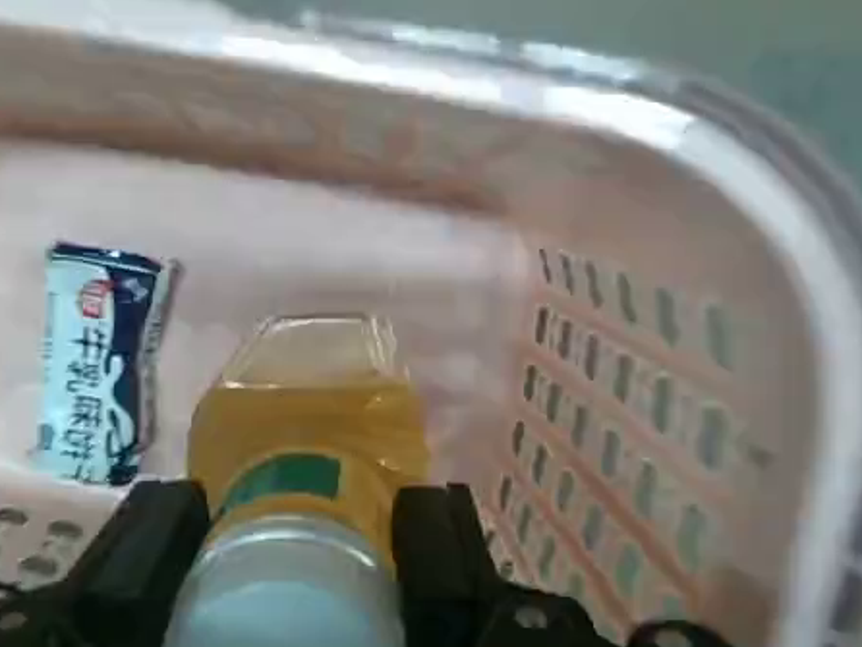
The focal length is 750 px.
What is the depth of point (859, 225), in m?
0.123
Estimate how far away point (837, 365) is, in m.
0.124
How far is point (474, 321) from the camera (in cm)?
29.6
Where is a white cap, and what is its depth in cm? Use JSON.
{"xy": [283, 644], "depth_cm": 10.6}
